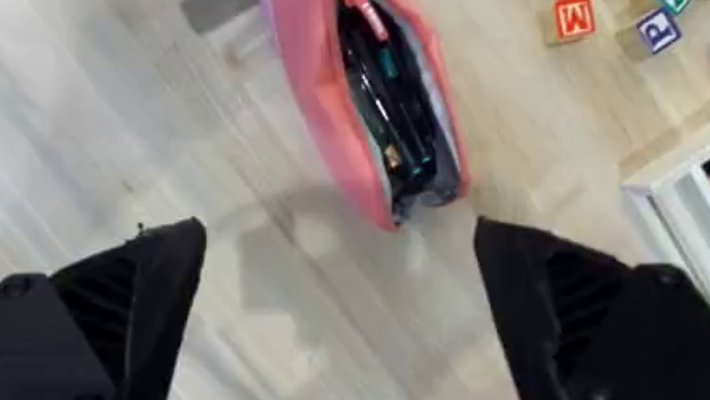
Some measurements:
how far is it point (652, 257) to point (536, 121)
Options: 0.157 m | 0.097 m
0.157 m
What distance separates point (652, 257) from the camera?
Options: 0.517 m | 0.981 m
0.517 m
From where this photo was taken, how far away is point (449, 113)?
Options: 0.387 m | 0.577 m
0.387 m
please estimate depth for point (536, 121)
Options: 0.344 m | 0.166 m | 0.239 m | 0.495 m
0.495 m
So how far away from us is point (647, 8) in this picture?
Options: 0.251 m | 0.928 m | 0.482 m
0.482 m
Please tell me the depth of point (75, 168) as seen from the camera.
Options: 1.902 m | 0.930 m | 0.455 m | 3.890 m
0.455 m
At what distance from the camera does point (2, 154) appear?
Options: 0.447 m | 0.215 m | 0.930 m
0.447 m
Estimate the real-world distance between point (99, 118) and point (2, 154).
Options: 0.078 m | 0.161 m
0.078 m
